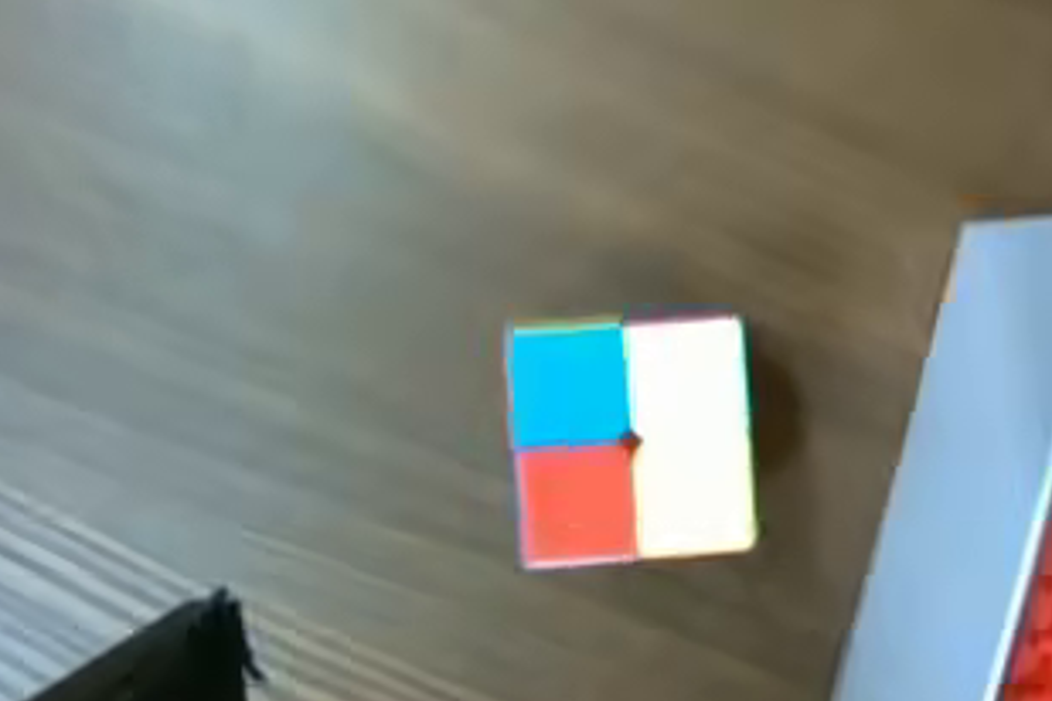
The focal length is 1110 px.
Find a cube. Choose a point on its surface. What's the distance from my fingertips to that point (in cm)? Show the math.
Where the fingertips would meet: at (670, 655), depth: about 9.5 cm
Cube: at (628, 386), depth: about 24.6 cm
Ahead = object depth - fingertip depth = 24.6 - 9.5 = 15.1 cm
Right of the fingertips: about -1.1 cm
Down from the fingertips: about -0.7 cm
Distance = sqrt(ahead^2 + right^2 + down^2) = sqrt(15.1^2 + (-1.1)^2 + (-0.7)^2) = 15.2 cm
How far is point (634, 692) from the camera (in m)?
0.30
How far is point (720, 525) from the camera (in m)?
0.24
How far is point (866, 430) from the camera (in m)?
0.30
